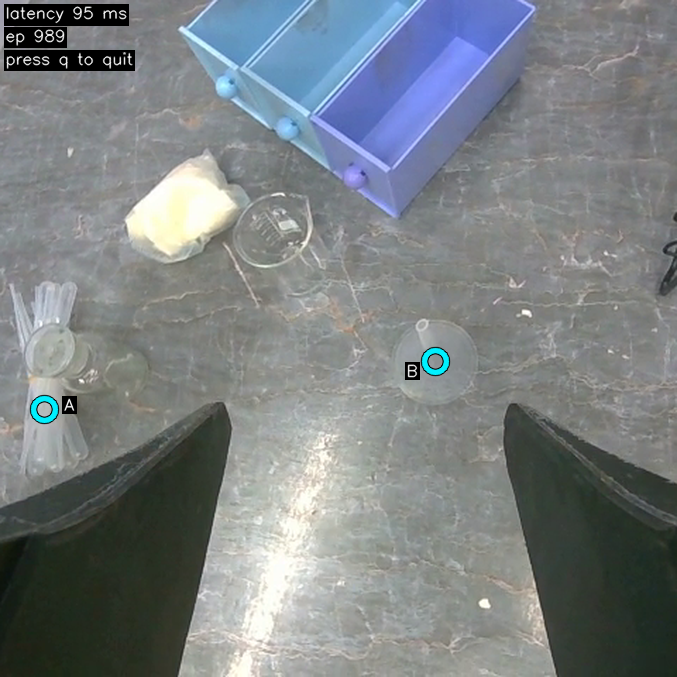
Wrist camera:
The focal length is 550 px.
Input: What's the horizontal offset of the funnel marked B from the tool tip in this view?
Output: 50 mm to the right to line up with the funnel marked B.
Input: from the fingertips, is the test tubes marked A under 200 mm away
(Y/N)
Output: N
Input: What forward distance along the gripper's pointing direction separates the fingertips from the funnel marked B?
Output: 173 mm in the pointing direction.
